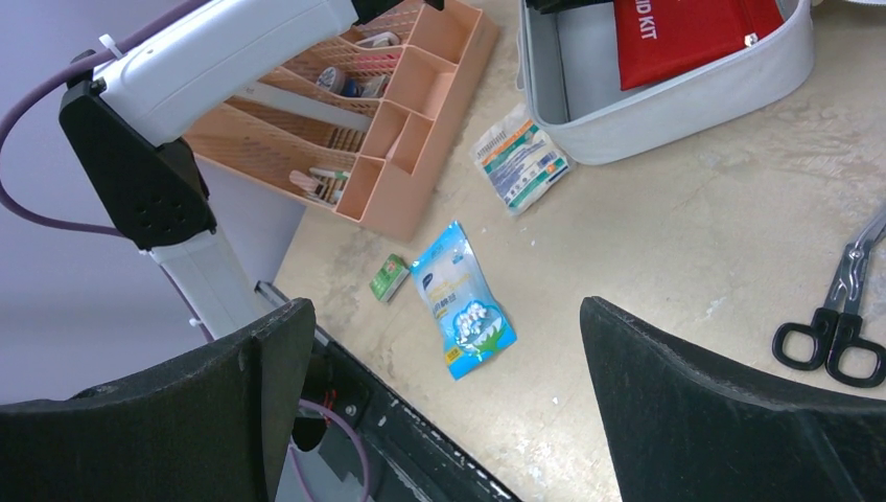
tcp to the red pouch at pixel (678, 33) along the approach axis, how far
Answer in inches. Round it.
14in
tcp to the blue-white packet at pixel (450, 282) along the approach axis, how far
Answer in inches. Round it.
9in
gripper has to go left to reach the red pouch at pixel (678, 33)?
no
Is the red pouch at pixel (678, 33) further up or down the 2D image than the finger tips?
up
